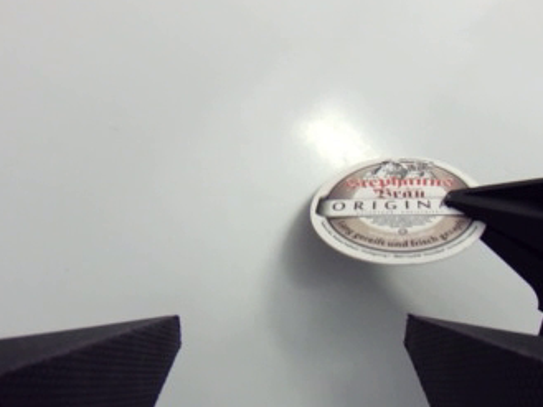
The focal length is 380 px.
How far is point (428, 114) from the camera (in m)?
0.288
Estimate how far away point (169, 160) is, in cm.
22.0
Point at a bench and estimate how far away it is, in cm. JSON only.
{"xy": [111, 124], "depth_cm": 21.4}
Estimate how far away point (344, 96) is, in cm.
26.7
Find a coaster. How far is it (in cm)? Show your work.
Pixel: (393, 218)
Edges: (311, 211), (454, 211)
Apparent span = 454 − 311 = 143 px
True span ≈ 7.9 cm
Depth = focal length × true span / apparent span = 380 × 7.9 / 143 = 21.0 cm
